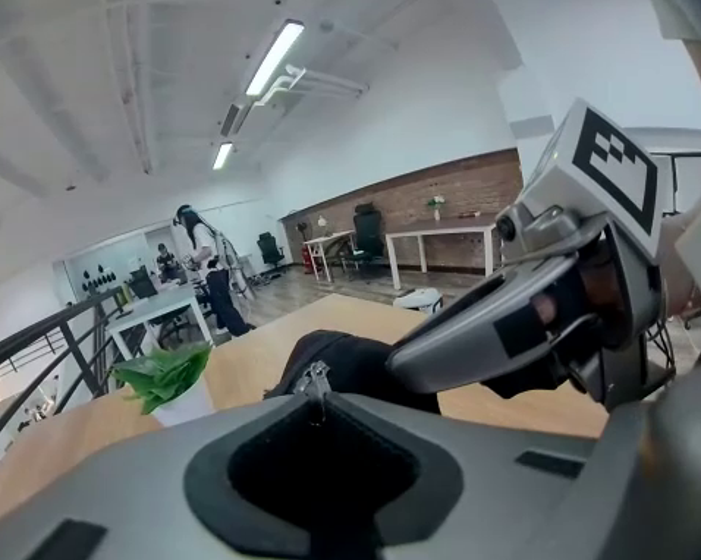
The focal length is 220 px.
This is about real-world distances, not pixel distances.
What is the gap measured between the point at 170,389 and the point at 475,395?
0.41 m

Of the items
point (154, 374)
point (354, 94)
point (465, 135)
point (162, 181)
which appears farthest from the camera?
point (162, 181)

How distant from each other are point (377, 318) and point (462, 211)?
2.61 meters

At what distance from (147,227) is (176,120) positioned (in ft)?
9.00

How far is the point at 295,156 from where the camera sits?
420.8 cm

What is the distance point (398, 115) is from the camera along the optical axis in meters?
2.58

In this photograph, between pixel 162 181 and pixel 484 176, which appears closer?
pixel 484 176

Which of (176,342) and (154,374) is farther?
(176,342)

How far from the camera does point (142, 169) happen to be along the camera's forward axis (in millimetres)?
3449

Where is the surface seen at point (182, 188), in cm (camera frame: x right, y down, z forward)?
(-394.2, -228.6, 417.5)

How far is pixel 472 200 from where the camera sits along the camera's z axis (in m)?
2.47

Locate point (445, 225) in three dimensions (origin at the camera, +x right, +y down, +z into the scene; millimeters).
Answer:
(991, -569, 2251)

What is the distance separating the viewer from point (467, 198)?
2515 mm

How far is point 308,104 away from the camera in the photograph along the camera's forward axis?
328.7cm

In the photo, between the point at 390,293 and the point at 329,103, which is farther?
the point at 329,103

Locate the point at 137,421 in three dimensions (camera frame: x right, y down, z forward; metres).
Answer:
(-0.416, 0.289, 0.269)

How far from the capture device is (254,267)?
5.42 meters

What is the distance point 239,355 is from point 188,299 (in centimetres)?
143.0

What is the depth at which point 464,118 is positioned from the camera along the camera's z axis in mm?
2092

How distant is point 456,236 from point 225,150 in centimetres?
407.3

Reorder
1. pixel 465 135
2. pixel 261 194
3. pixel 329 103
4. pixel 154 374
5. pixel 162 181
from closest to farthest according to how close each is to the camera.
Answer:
pixel 154 374, pixel 465 135, pixel 329 103, pixel 162 181, pixel 261 194

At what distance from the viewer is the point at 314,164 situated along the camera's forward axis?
155.85 inches

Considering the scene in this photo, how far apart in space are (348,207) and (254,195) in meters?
3.02
